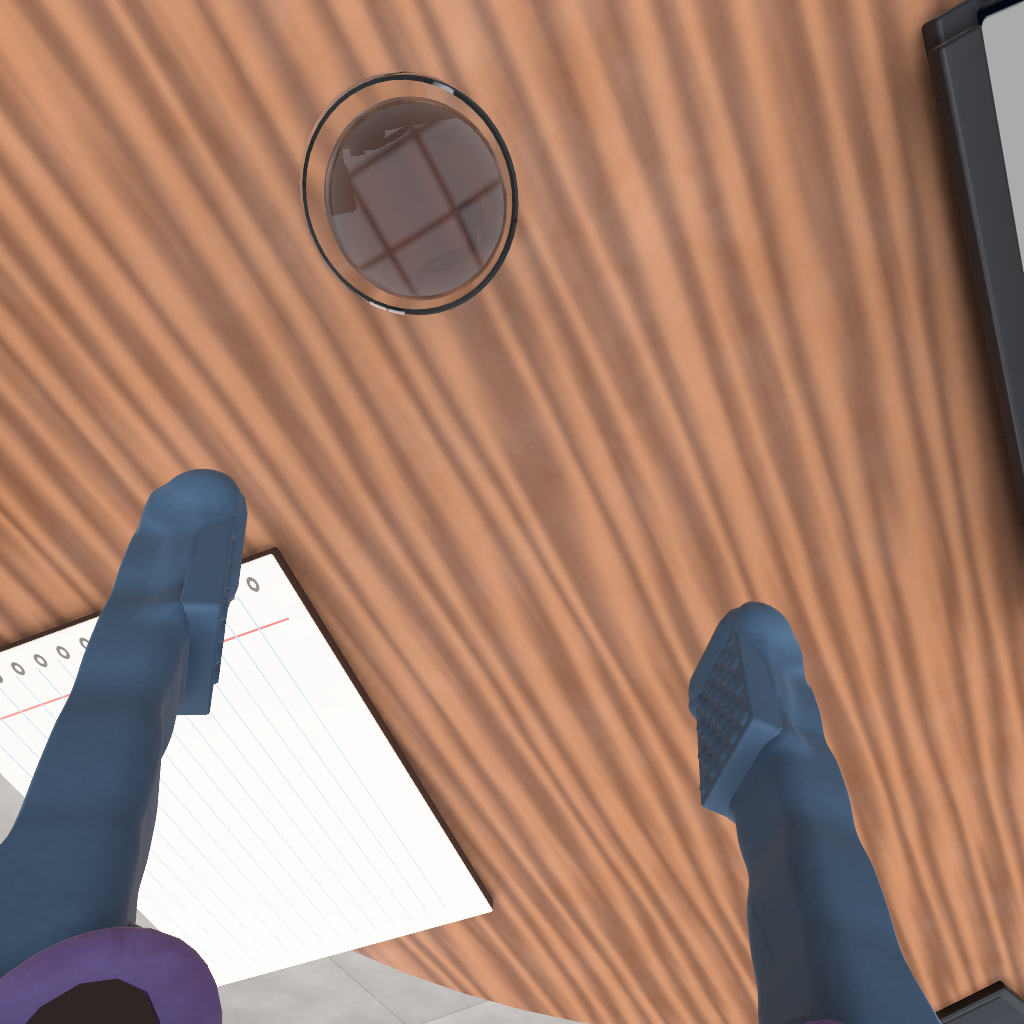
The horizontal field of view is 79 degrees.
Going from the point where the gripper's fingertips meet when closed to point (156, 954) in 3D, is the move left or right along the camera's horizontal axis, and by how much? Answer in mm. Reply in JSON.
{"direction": "left", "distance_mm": 23}

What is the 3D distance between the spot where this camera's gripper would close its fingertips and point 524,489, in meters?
0.230

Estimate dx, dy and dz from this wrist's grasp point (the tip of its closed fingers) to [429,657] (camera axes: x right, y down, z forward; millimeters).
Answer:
(-50, 79, 276)

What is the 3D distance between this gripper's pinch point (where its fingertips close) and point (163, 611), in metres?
0.065

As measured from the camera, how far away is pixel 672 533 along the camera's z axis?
0.377 metres

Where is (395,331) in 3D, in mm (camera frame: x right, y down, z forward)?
(-61, -95, 322)

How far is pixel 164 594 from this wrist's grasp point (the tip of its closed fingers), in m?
0.064

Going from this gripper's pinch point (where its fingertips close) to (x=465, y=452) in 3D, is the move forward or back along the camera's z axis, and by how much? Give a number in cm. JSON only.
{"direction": "forward", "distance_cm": 21.7}

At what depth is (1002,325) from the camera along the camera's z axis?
0.309 metres

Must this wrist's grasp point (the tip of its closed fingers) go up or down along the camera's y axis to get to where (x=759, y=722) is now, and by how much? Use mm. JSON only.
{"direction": "down", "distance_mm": 17}

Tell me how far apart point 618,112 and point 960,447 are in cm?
27.0

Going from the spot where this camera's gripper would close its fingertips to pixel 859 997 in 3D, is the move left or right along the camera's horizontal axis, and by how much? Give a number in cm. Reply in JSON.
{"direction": "right", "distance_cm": 4.2}

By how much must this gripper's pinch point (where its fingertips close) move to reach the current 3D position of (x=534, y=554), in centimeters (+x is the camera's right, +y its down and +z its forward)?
(1.9, 0.8, 24.6)

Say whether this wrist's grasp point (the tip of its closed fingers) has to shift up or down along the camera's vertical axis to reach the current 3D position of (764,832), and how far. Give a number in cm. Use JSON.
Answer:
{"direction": "down", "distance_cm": 3.1}

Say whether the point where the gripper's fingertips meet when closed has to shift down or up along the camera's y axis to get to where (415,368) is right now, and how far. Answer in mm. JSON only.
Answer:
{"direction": "up", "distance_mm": 95}

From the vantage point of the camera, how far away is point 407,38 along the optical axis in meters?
0.271

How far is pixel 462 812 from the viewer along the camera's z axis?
0.472m

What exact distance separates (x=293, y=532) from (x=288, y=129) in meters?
0.209

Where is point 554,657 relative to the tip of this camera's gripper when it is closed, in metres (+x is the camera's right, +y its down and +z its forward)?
(0.034, 0.080, 0.279)

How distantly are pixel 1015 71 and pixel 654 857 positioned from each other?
0.534 meters
